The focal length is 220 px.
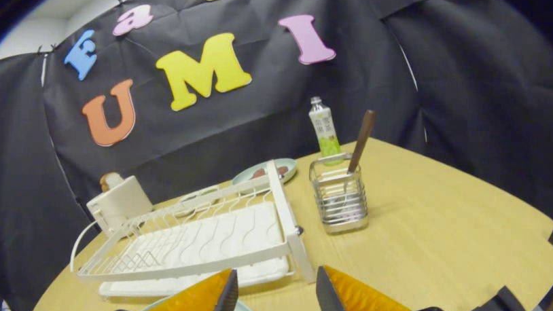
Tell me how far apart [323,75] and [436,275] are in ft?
2.802

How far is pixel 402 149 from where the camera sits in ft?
1.814

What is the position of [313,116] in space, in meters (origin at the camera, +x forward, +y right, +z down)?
(0.558, 0.095, -0.118)

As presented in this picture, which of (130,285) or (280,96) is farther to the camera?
(280,96)

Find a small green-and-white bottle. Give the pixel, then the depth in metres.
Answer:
[323, 127], 0.553 metres

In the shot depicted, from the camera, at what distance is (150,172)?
33.51 inches

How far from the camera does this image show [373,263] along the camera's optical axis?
18.5 cm

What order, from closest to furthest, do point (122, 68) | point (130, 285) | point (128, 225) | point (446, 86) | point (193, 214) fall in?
point (130, 285) → point (128, 225) → point (193, 214) → point (446, 86) → point (122, 68)

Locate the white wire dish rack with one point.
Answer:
(204, 235)

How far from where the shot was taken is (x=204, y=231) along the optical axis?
395mm

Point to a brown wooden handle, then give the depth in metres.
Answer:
(361, 139), 0.259 metres

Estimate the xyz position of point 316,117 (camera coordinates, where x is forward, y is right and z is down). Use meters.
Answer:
(0.551, 0.103, -0.113)

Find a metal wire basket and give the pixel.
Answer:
(340,201)

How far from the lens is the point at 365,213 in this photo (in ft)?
0.862

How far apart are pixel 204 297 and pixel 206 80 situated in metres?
0.883

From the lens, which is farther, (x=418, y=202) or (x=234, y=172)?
(x=234, y=172)

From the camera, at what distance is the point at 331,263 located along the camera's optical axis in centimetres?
20.8

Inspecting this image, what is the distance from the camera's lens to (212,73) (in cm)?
80.9

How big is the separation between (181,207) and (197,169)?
45.4 centimetres

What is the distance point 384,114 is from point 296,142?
0.414 meters

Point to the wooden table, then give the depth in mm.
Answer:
(448,241), 168 mm

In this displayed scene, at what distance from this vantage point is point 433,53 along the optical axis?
0.604 metres
